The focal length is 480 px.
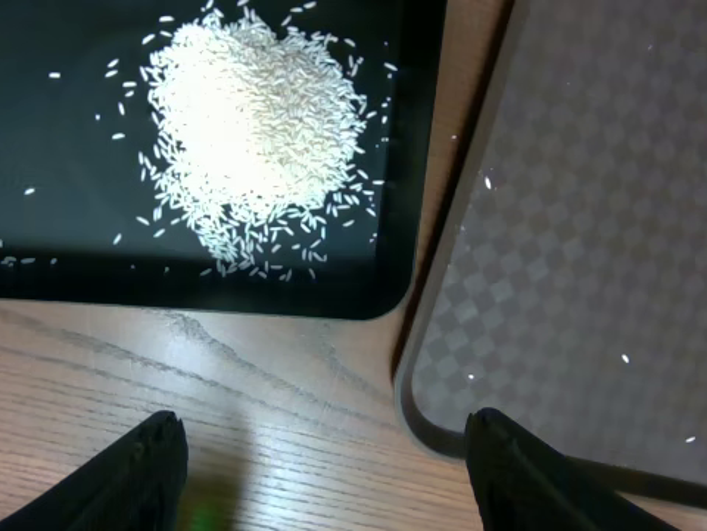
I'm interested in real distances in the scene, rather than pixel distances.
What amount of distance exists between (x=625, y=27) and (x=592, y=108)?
47mm

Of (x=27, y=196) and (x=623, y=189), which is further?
(x=623, y=189)

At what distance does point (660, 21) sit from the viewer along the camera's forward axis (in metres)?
0.281

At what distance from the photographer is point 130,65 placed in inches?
9.16

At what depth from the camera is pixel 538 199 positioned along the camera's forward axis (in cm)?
28.6

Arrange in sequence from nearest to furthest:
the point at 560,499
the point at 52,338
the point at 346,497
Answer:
the point at 560,499 < the point at 52,338 < the point at 346,497

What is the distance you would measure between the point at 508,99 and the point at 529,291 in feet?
0.368

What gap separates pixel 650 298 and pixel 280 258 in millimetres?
233

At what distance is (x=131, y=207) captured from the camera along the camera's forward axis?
0.802ft

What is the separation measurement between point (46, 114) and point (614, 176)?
1.037 feet

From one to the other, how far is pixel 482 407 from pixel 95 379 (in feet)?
0.758

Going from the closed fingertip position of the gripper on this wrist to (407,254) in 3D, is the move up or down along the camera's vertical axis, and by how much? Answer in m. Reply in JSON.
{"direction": "up", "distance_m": 0.040}

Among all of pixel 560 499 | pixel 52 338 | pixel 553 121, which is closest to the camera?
pixel 560 499

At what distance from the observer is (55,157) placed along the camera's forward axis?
234 mm

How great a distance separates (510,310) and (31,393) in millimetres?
281

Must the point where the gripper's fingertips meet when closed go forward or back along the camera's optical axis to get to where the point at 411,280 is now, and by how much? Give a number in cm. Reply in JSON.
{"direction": "forward", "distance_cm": 15.0}

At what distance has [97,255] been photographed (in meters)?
0.245

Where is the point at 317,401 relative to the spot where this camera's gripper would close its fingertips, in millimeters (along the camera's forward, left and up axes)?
(192, 15, -48)

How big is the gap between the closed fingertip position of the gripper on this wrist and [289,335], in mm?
184

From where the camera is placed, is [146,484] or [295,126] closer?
[146,484]

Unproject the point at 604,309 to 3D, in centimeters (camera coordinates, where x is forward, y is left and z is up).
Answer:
(30.7, -15.6, -2.7)

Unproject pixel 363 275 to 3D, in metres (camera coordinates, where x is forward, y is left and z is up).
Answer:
(0.274, -0.005, -0.005)

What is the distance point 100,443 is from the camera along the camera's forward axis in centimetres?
26.7

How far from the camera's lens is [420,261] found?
281mm

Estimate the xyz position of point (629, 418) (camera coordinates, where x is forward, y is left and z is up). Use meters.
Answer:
(0.325, -0.181, -0.100)

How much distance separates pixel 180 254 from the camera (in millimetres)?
253
